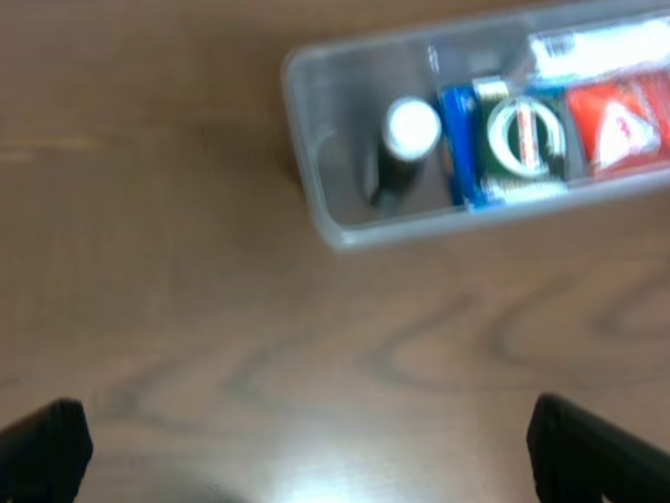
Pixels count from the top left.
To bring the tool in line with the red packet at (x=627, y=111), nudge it right.
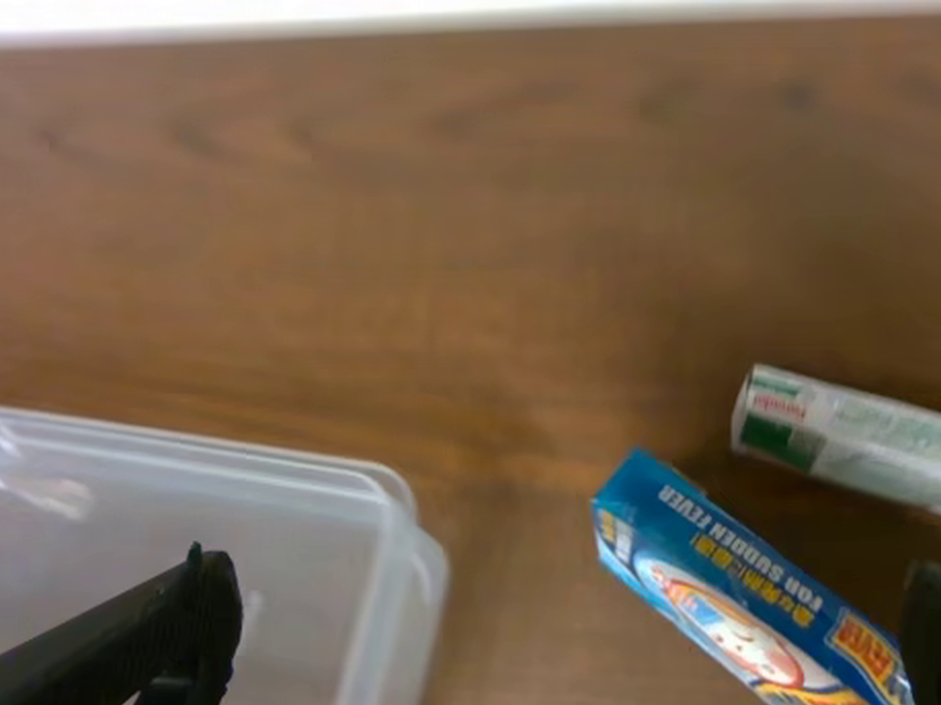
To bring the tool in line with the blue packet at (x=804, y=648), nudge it right.
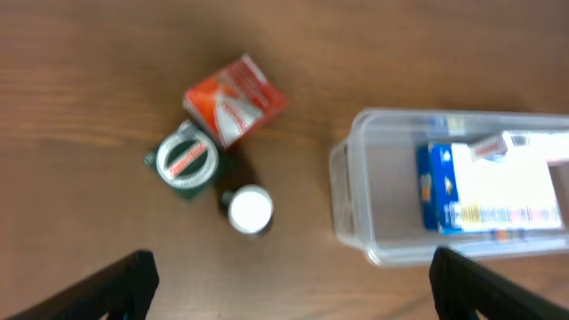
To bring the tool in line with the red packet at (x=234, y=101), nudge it left.
